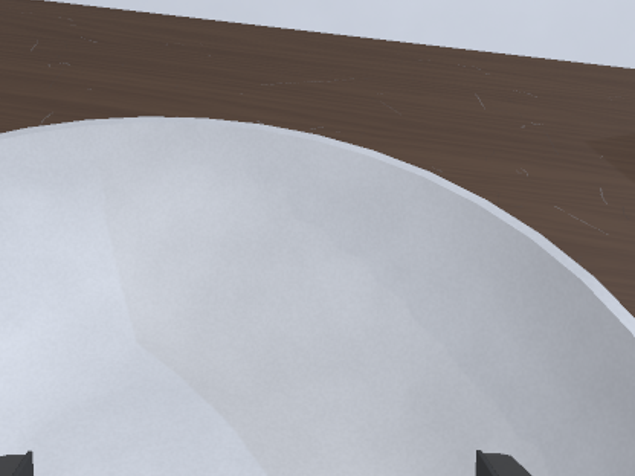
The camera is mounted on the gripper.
- vertical fingertip jog to the bowl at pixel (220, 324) in wrist frame: 0.004 m up
- TCP line-up move for the spot at pixel (223, 469): 0.006 m left, 0.015 m down
- the spot at pixel (190, 427) left-right relation to gripper: left
